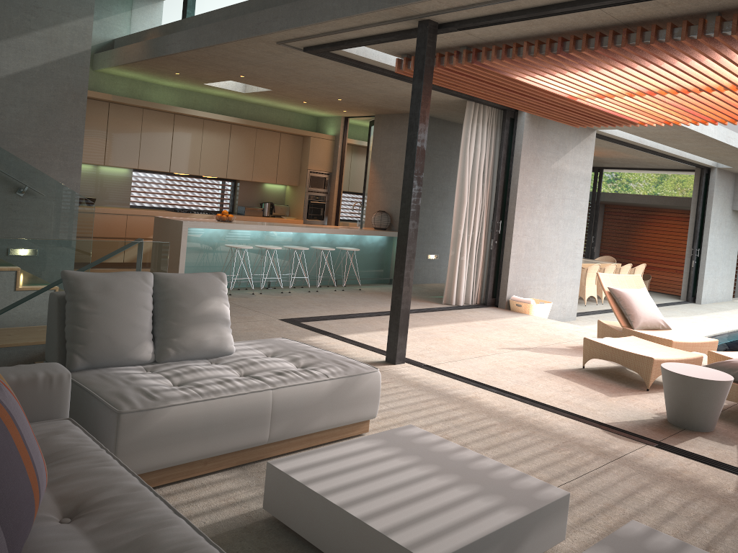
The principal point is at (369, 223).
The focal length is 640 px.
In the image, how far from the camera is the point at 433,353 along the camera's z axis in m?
6.10

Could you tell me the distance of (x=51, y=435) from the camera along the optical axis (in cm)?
232

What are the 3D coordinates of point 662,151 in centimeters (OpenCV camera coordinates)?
(598, -146, 1296)

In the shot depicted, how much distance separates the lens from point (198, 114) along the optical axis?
1028 cm

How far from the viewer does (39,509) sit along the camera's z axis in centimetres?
185

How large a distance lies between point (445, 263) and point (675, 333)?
517 centimetres

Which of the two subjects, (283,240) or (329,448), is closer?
(329,448)

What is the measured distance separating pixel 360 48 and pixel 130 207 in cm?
538

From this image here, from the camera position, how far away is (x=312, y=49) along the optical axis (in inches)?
264

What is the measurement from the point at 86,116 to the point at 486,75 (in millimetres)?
6010

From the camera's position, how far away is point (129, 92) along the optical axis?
1010cm

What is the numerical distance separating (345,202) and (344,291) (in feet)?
14.7

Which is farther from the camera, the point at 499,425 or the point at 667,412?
the point at 667,412

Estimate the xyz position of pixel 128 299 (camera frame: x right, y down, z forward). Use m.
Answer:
(-1.27, 0.40, 3.35)

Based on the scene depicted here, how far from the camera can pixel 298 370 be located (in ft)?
11.6

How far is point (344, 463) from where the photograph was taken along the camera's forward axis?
273cm

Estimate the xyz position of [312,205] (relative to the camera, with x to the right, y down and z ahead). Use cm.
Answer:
(-107, -33, 1209)

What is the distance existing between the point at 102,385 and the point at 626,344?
4.84m

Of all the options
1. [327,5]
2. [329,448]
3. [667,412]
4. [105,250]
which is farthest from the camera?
[327,5]

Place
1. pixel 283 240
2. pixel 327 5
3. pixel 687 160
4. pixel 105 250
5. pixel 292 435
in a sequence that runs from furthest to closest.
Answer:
pixel 687 160 → pixel 283 240 → pixel 327 5 → pixel 105 250 → pixel 292 435

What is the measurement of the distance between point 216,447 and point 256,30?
466cm

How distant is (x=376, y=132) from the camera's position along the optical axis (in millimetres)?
11501

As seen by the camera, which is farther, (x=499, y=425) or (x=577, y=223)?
(x=577, y=223)
